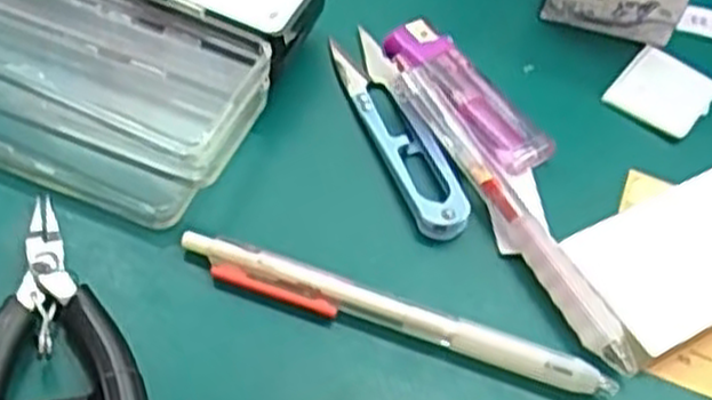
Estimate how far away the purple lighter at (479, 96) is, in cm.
35.0
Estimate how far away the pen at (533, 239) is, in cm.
31.4
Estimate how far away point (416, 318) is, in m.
0.284
